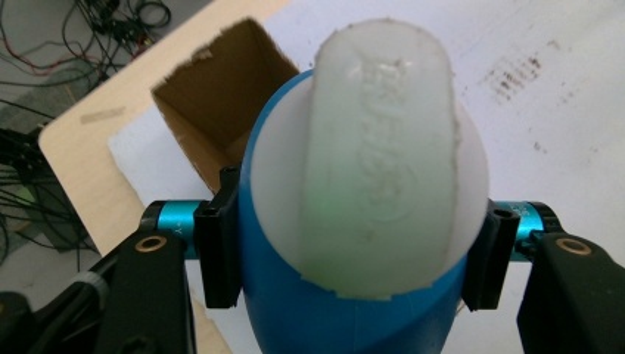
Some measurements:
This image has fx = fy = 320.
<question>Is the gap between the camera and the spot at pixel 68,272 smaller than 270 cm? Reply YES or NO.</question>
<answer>YES</answer>
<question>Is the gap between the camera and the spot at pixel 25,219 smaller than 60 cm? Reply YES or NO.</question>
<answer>NO</answer>
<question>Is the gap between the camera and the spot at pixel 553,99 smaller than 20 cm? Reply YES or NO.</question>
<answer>NO</answer>
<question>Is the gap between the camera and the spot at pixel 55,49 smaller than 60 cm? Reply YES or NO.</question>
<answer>NO</answer>
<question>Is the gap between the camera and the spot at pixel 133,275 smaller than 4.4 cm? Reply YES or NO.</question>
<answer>NO</answer>
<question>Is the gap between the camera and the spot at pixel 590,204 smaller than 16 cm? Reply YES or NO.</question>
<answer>NO</answer>
